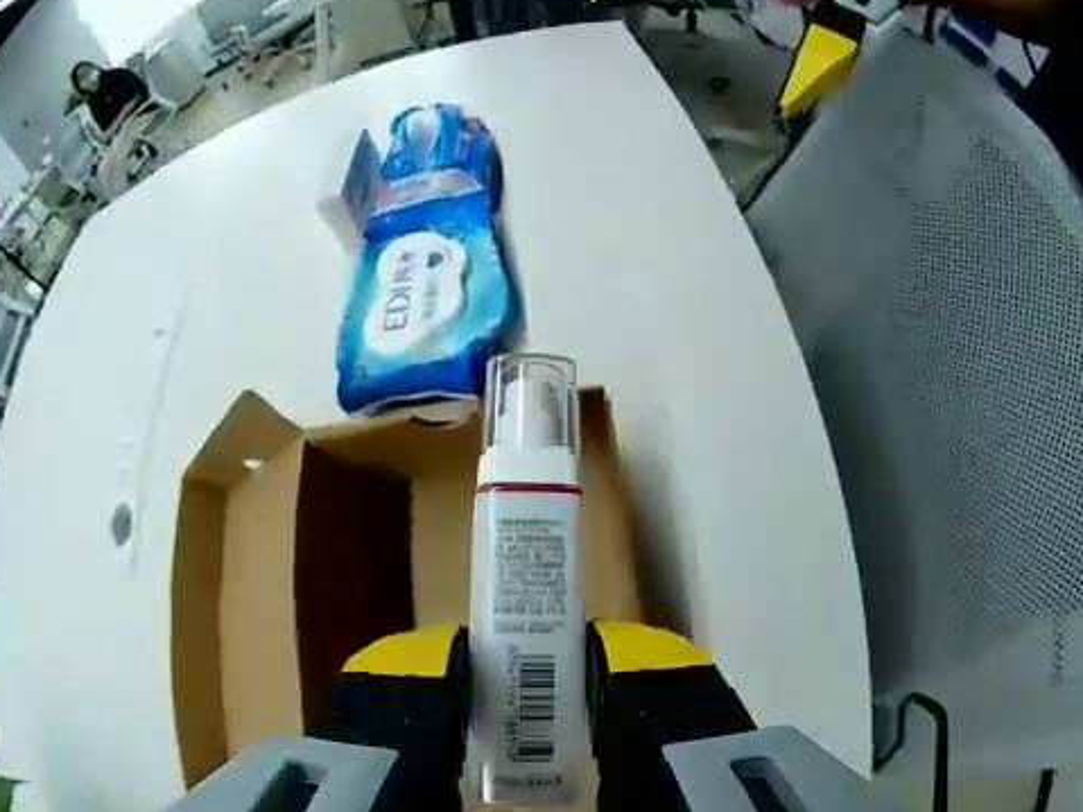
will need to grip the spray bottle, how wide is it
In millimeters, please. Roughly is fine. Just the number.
26
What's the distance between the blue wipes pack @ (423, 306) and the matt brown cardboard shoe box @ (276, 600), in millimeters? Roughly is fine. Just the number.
205
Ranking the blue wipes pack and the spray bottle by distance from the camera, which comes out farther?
blue wipes pack
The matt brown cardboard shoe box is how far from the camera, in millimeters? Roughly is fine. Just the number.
201
